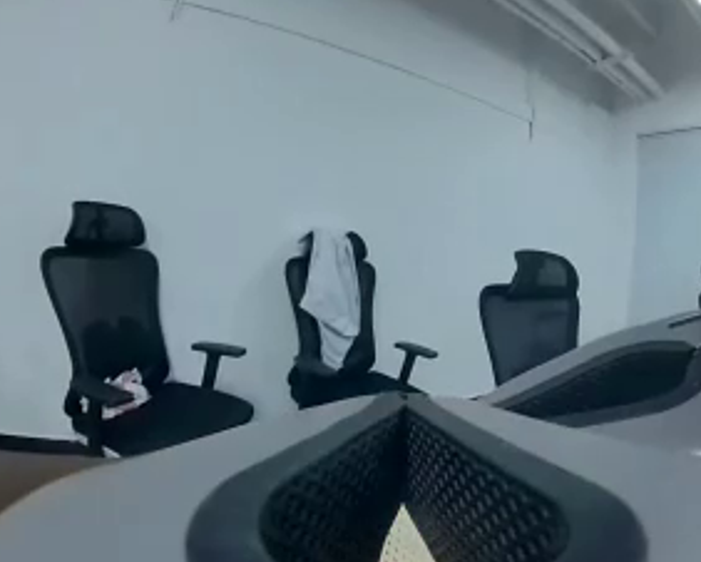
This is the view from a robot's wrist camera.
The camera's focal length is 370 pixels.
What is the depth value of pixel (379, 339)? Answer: ~82.3 in
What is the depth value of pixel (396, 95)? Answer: ~77.4 in
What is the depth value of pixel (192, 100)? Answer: ~61.4 in
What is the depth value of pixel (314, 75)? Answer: ~69.5 in
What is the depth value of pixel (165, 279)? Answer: ~64.6 in
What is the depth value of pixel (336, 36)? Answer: ~69.9 in
